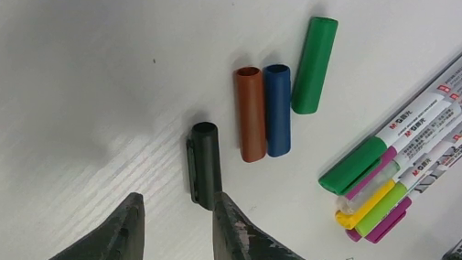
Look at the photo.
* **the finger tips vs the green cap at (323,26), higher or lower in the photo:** lower
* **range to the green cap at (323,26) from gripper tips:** 94 mm
